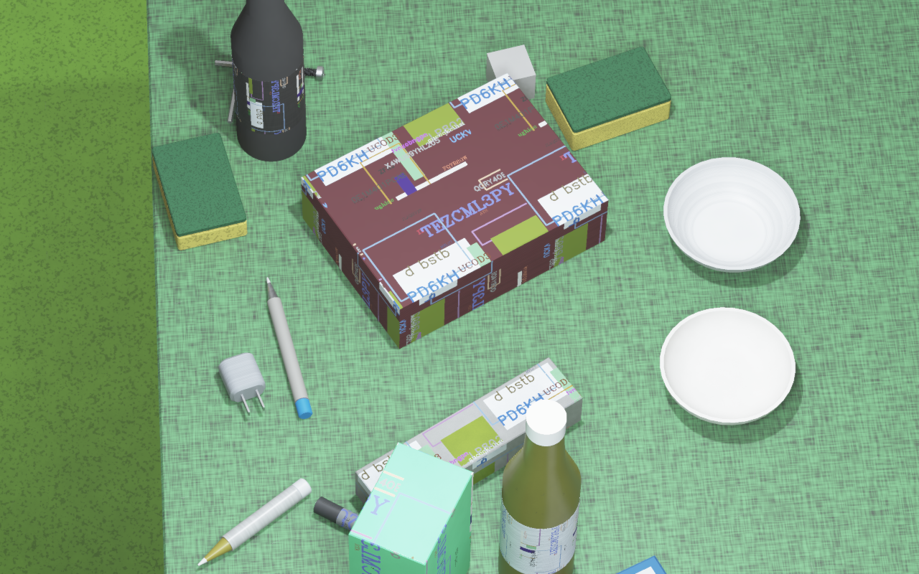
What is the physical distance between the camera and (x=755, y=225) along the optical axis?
2911 mm

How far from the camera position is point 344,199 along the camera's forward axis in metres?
2.849

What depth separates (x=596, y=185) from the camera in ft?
9.389

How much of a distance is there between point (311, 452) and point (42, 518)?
967 millimetres

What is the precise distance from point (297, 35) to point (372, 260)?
0.646 ft

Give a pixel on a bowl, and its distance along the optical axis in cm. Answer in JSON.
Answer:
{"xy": [731, 214], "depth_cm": 291.7}

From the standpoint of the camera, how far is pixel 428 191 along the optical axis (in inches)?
112.40

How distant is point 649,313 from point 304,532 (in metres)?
0.352

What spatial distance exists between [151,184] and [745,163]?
1178 mm

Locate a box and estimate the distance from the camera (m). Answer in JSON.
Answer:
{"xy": [415, 518], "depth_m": 2.584}

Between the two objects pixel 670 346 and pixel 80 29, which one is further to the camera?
pixel 80 29

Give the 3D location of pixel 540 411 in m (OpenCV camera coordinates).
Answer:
(0.060, 0.092, 2.543)

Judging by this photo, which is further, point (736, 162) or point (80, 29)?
point (80, 29)

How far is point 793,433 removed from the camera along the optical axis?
110.43 inches

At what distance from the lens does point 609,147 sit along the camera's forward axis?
2958mm

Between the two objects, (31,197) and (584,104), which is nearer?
(584,104)

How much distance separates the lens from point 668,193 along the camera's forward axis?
9.495 feet

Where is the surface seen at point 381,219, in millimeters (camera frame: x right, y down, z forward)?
(-64, -55, 2838)

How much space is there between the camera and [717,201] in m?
2.923
